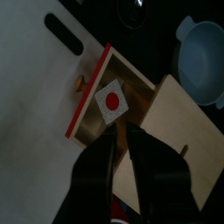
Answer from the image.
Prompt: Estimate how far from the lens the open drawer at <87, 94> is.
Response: 19.2 cm

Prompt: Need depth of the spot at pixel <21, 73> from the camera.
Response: 25.7 cm

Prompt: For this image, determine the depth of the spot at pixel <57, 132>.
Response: 28.3 cm

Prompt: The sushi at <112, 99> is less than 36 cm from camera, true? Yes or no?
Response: Yes

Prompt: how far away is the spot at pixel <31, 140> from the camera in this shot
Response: 27.3 cm

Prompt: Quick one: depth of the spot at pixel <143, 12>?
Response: 27.8 cm

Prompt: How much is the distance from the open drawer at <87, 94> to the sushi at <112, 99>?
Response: 3.9 cm

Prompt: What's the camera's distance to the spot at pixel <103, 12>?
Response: 27.8 cm

